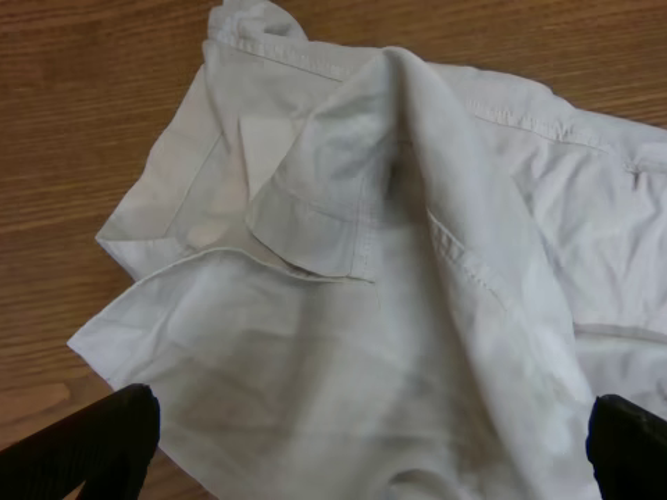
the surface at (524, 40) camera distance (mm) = 276
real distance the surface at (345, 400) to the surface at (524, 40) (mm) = 245
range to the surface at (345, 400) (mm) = 239
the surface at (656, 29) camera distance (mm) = 274
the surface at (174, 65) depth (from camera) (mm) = 283
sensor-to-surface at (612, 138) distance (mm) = 249
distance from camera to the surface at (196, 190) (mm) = 271
